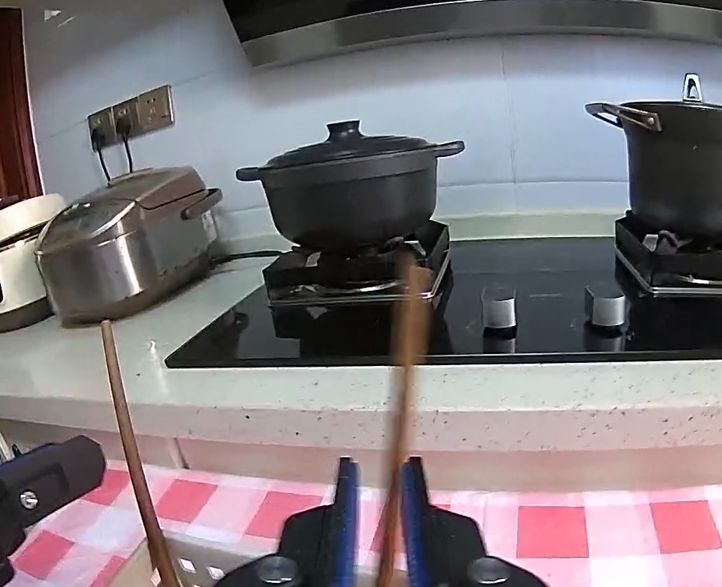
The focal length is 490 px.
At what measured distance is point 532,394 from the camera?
1.153 ft

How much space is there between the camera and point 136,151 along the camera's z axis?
1029 millimetres

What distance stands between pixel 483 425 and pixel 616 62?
74.0cm

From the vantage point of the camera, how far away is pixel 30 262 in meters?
0.80

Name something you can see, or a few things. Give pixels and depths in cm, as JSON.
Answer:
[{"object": "black hob", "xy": [532, 323], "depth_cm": 46.4}, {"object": "taller grey pot", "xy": [692, 162], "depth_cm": 45.3}, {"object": "low black casserole", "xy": [356, 186], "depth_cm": 55.6}]

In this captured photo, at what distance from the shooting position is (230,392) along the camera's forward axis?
42.7 cm

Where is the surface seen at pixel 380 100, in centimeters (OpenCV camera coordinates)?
(3.4, -35.9, 86.7)

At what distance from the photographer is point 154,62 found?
94.7 cm

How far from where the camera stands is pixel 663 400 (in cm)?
30.9

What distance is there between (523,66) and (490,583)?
0.89 m

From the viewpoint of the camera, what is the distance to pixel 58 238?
0.68 m

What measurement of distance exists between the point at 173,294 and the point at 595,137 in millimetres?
788

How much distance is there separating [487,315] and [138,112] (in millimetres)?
933

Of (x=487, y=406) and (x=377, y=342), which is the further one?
(x=377, y=342)

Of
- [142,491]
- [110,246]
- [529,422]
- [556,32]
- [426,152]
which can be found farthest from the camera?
[556,32]

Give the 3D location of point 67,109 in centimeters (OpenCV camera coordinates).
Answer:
(-74.2, -49.2, 104.0)

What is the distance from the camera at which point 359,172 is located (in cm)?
54.7

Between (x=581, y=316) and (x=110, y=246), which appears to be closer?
(x=581, y=316)
